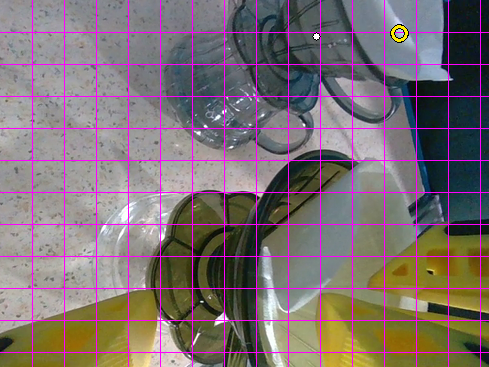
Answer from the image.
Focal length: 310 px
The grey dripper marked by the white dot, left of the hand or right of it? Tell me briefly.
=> Should be right.
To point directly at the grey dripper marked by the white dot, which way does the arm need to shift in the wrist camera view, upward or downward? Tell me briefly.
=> Direction: up.
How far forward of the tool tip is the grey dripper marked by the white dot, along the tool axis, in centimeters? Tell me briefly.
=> 12.4 centimetres from the fingertips.
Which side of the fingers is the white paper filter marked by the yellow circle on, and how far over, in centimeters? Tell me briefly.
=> I'd say 7.5 centimetres right.
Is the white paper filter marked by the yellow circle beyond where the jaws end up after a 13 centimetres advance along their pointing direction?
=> No.
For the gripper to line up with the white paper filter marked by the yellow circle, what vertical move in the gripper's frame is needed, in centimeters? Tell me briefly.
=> You need 7.3 centimetres up.
